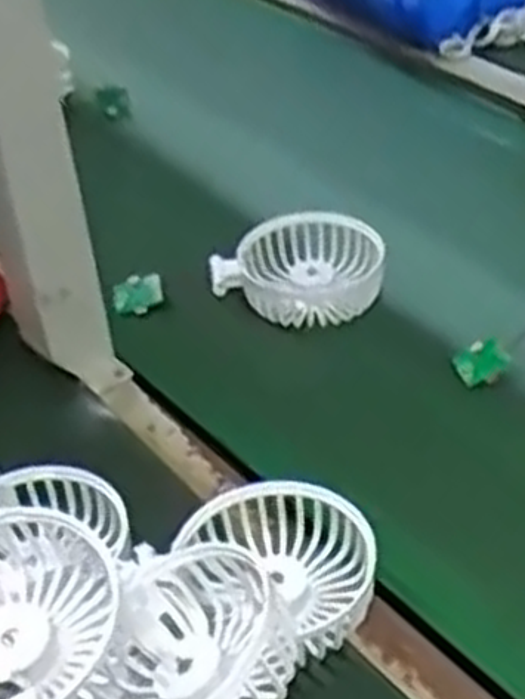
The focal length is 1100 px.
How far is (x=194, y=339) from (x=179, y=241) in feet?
0.936

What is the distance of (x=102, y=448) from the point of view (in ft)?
1.932

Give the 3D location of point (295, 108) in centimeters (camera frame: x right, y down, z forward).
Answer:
(2.8, -20.6, 96.1)

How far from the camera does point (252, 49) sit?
0.924 meters

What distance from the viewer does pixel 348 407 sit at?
763 millimetres

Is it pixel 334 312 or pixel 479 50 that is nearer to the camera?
pixel 334 312

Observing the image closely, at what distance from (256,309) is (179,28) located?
0.327m

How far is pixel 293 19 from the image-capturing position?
93.1cm

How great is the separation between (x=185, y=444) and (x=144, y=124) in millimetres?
415

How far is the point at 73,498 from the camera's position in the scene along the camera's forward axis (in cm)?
53.9

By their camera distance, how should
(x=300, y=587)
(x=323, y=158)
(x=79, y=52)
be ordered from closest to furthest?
(x=300, y=587), (x=79, y=52), (x=323, y=158)

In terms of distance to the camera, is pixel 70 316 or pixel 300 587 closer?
pixel 300 587

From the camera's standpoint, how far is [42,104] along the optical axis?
539 millimetres

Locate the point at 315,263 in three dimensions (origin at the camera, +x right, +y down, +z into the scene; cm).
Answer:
(3.3, -5.3, 69.1)

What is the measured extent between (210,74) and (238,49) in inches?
1.20

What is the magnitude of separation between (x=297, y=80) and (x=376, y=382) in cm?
31.5

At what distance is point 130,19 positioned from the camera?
0.870 metres

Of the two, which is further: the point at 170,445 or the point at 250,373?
the point at 250,373

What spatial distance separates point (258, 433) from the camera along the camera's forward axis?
75.6 cm

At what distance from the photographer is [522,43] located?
0.923 meters

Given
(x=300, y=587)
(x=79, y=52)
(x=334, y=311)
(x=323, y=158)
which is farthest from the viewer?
(x=323, y=158)

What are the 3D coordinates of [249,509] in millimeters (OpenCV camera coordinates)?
(-6, 76, 522)

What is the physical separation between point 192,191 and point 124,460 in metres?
0.429
